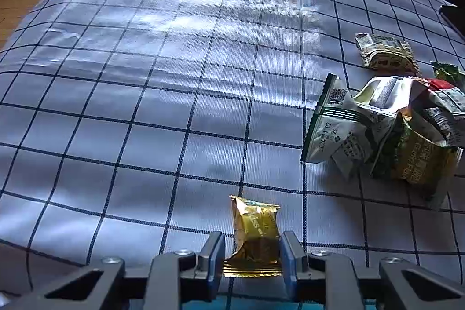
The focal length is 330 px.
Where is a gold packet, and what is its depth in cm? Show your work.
Position in the image: (256, 234)
Endpoints: (252, 277), (258, 202)
Size in pixels = √((258 − 252)² + (277 − 202)²) = 75 px
Actual size ≈ 3.7 cm
Depth = focal length × actual size ÷ size in pixels = 330 × 3.7 ÷ 75 = 16.3 cm
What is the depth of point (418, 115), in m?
0.252
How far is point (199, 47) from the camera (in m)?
0.268
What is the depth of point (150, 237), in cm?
17.8
